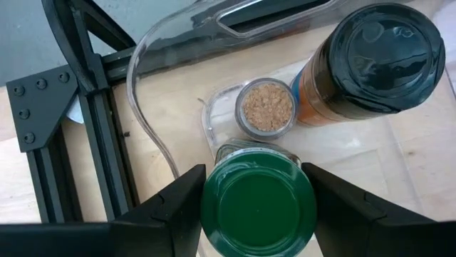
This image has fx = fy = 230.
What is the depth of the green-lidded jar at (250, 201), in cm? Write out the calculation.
True span ≈ 4.0 cm
Edge pixels: (201, 202), (315, 201)
Span in pixels = √((315 − 201)² + (202 − 201)²) = 114 px
Depth = focal length × true span / span in pixels = 230 × 4.0 / 114 = 8.1 cm
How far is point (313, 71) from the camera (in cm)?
10.9
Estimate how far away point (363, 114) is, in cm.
9.4
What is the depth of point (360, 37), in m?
0.084
